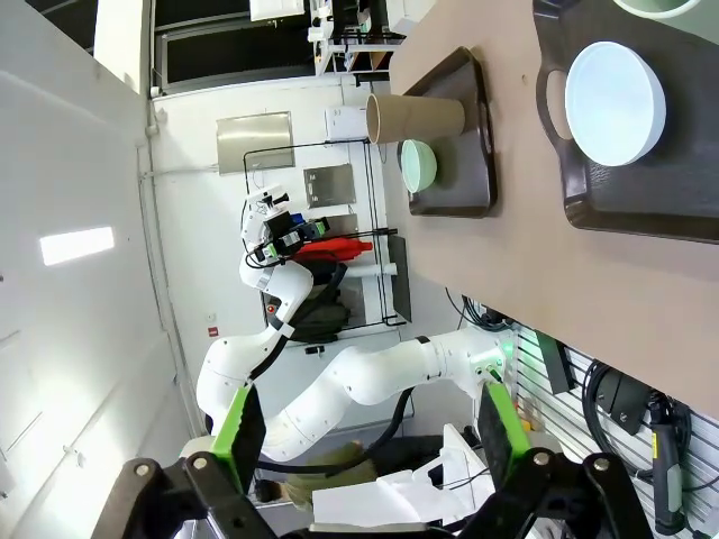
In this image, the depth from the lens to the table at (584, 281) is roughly 0.44 meters.
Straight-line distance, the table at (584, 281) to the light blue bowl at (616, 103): 0.23 meters.
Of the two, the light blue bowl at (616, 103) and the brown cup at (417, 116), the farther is the brown cup.
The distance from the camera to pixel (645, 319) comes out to 0.35 meters.
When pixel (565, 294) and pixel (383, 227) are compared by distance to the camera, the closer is pixel (565, 294).
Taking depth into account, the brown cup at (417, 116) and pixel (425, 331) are 3.27 meters apart.
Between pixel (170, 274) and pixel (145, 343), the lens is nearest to pixel (145, 343).
